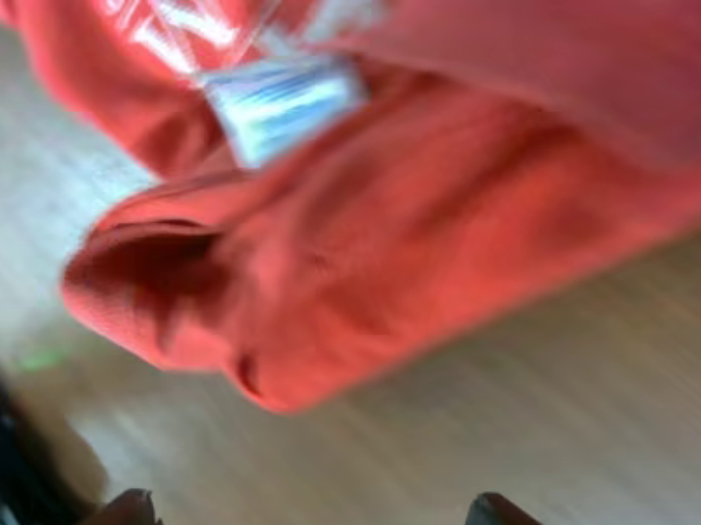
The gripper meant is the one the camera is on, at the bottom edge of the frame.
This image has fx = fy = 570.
Is the orange-red fabric at <468, 197> on the left or right of the gripper as seen in the photo?
=> Right.
Say the move that gets the fingers lined up with the white care label at <278, 98>. Measure in cm. Round it.
=> Left 1 cm; up 6 cm.
How far does the arm still need to advance before the fingertips are even with the orange-red fabric at <468, 197> in cm? Round it.
=> 7 cm.
